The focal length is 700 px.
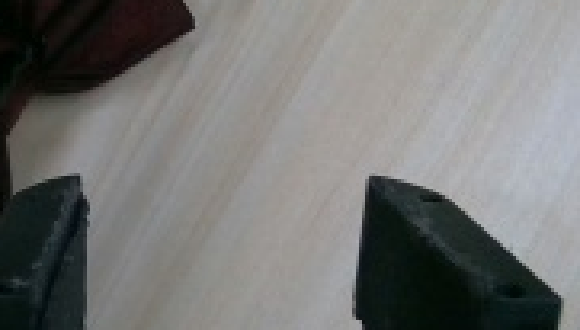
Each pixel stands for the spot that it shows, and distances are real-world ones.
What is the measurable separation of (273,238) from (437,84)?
7.0cm

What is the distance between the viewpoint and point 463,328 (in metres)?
0.078

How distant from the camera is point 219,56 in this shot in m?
0.214

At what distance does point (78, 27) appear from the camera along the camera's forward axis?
199 millimetres

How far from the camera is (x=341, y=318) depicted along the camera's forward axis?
0.204 meters

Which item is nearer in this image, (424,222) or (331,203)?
(424,222)

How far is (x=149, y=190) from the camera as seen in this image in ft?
0.660

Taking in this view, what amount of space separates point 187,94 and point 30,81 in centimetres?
4.7

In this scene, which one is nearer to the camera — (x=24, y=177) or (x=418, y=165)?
(x=24, y=177)

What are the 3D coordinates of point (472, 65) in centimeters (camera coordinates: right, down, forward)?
(5.4, -3.0, 22.8)

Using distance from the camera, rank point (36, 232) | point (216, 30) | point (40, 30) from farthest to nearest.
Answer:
point (216, 30)
point (40, 30)
point (36, 232)

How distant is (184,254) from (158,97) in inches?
1.89

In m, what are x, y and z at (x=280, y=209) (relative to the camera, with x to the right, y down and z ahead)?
(-0.004, 0.013, 0.207)

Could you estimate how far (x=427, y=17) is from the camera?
22.9 cm

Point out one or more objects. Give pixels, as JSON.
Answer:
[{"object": "plain dark maroon bow tie", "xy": [1, 100]}]

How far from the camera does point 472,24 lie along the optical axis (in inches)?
9.09

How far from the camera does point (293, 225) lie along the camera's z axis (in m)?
0.207
